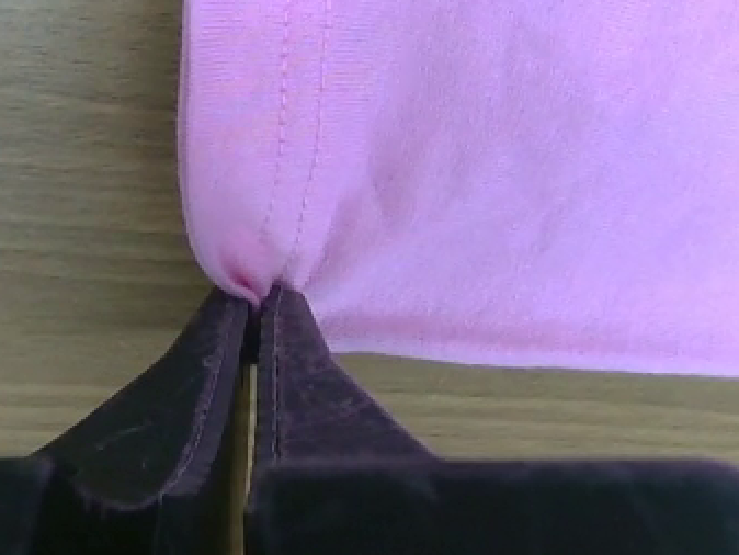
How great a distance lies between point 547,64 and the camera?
0.133m

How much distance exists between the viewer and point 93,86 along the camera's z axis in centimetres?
12.3

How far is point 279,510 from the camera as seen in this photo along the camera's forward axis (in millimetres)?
33

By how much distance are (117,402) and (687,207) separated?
10.6 cm

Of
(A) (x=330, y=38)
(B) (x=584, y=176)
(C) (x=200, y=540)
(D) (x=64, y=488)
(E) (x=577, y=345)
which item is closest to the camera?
(D) (x=64, y=488)

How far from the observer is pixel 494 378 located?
0.562ft

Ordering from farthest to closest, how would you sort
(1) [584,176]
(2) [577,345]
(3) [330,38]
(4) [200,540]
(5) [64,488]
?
(2) [577,345], (1) [584,176], (3) [330,38], (4) [200,540], (5) [64,488]

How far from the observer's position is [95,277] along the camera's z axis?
142 millimetres

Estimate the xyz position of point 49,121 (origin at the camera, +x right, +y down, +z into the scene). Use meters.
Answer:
(-0.049, -0.024, 0.125)

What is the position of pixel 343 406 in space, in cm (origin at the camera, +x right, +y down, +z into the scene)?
(-0.3, 1.3, 9.2)

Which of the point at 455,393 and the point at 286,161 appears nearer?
the point at 286,161

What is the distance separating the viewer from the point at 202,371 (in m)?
0.101

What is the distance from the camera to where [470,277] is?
0.151 meters

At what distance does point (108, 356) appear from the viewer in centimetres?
15.2

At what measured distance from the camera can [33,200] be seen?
132mm

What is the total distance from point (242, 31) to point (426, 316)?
0.199ft

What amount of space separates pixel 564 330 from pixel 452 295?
25 millimetres

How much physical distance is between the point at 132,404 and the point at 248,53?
5.7cm

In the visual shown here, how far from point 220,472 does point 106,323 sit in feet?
0.257

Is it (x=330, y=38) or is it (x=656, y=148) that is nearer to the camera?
(x=330, y=38)

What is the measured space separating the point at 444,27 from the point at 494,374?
0.235 ft

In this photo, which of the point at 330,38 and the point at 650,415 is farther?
the point at 650,415

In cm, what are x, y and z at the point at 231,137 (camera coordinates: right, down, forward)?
(-2.1, -2.2, 13.0)
